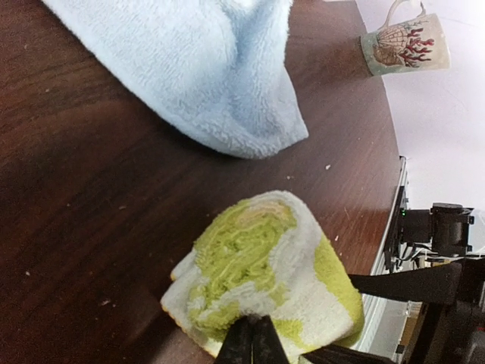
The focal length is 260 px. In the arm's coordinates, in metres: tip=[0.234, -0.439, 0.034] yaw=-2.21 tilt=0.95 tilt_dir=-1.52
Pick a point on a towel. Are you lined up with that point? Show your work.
Towel: at (263, 261)
Going straight down, the gripper lands at: (209, 306)
Offset right in the image ≈ -0.005 m, after correcting for the viewing angle (in raw pixels, the point is right of the landing spot)
Offset up in the image ≈ 0.027 m
Image right, in the arm's axes = (cos(yaw), sin(yaw)) = (cos(-2.21), sin(-2.21)) = (-0.597, -0.803)
Image up, in the arm's axes = (-sin(yaw), cos(yaw)) = (0.803, -0.597)
Move = offset right × image right + offset up × image up = -0.005 × (-0.597, -0.803) + 0.027 × (0.803, -0.597) = (0.025, -0.012) m
Goal = tip + move = (0.234, -0.439) + (0.025, -0.012) = (0.259, -0.451) m
Length of the move = √(0.025² + (-0.012)²) = 0.028 m
Lined up (within 0.02 m)? 0.028 ≥ 0.02, so no
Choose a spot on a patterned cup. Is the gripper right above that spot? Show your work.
Patterned cup: at (410, 45)
Going straight down, the gripper lands at: (209, 306)
Offset right in the image ≈ 0.278 m
Offset up in the image ≈ 0.289 m
Image right, in the arm's axes = (cos(yaw), sin(yaw)) = (cos(-2.21), sin(-2.21)) = (-0.597, -0.803)
Image up, in the arm's axes = (-sin(yaw), cos(yaw)) = (0.803, -0.597)
Move = offset right × image right + offset up × image up = 0.278 × (-0.597, -0.803) + 0.289 × (0.803, -0.597) = (0.066, -0.396) m
Goal = tip + move = (0.234, -0.439) + (0.066, -0.396) = (0.300, -0.835) m
Length of the move = √(0.066² + (-0.396)²) = 0.401 m
Lined up (within 0.02 m)? 0.401 ≥ 0.02, so no
